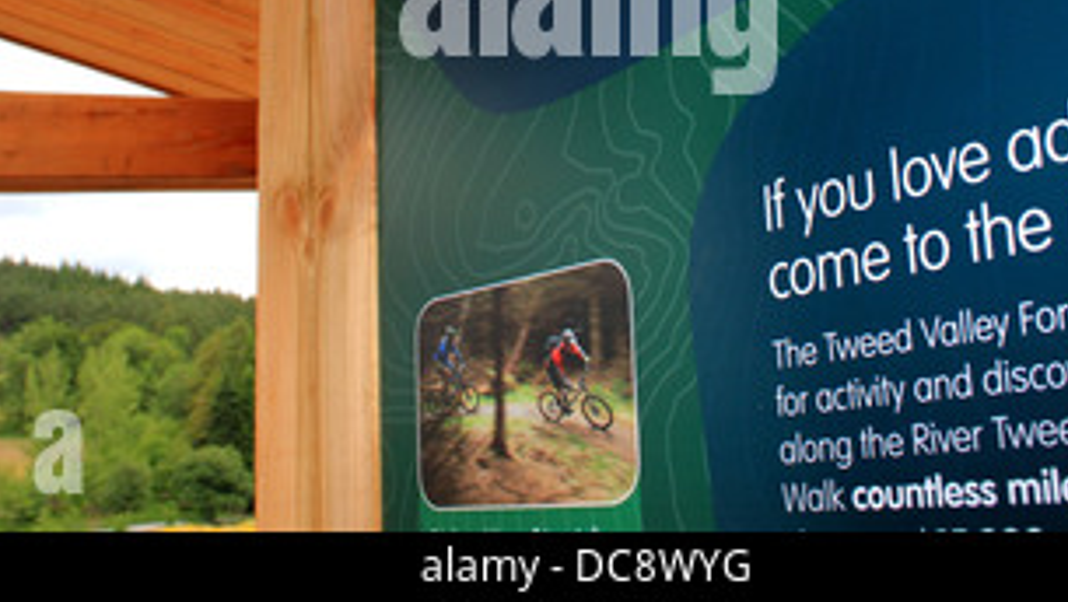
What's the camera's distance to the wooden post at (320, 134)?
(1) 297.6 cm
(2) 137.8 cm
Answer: (2)
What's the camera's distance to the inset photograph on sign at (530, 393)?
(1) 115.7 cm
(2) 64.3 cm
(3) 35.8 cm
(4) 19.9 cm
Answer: (1)
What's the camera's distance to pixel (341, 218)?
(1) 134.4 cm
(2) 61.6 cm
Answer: (1)
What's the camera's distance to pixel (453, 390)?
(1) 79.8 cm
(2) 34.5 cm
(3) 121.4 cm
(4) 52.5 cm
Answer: (3)
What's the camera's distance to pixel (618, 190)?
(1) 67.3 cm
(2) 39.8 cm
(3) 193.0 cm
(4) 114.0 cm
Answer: (4)
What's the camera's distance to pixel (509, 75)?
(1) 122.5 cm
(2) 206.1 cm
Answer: (1)
